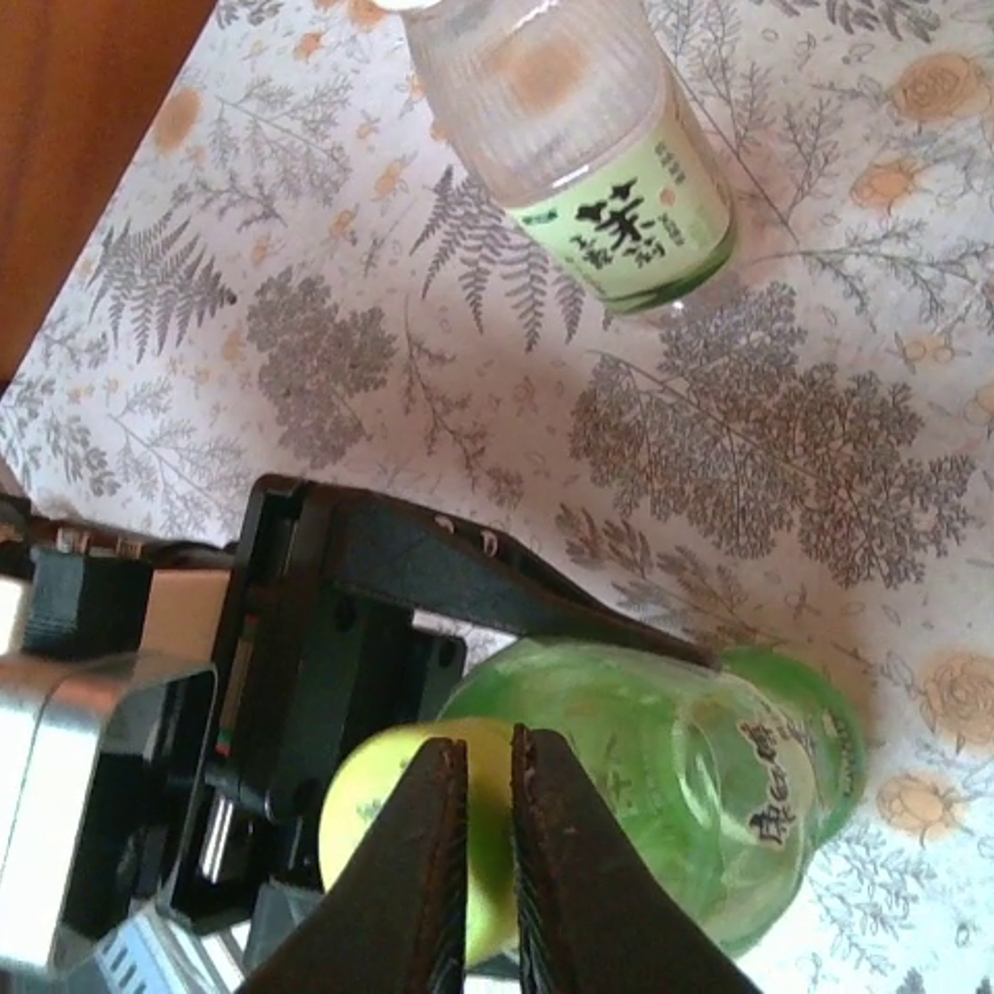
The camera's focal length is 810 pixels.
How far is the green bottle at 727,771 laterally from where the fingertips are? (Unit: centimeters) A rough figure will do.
4 cm to the right.
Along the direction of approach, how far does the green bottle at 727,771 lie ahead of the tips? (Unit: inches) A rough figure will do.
1 in.
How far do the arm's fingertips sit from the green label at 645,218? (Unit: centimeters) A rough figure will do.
20 cm.
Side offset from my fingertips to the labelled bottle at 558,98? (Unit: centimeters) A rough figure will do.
2 cm to the right.
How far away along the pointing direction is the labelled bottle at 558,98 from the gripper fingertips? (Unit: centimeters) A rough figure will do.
16 cm.
